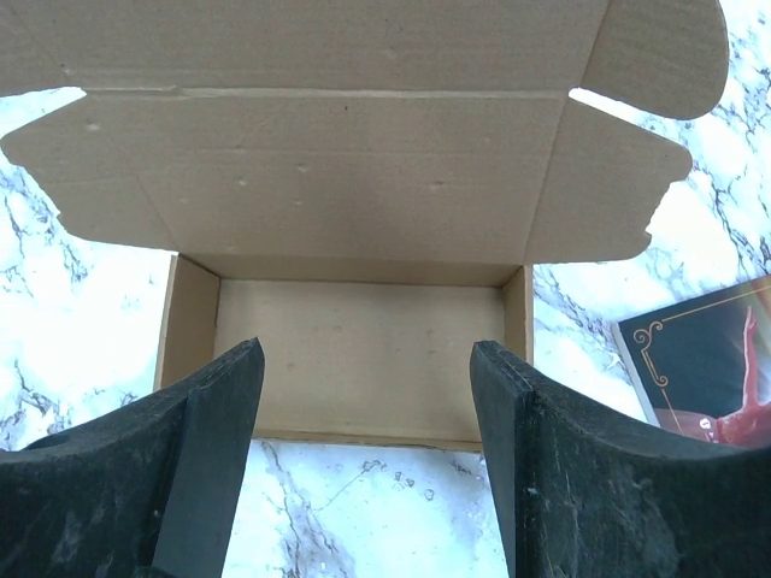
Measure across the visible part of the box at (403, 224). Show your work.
Physical size ≈ 25.7 cm
Endpoints: (64, 224), (646, 224)
Size in the image = 646 - 64 = 582 px
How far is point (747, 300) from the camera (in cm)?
25.7
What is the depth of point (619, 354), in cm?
26.4
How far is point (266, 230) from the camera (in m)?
0.221
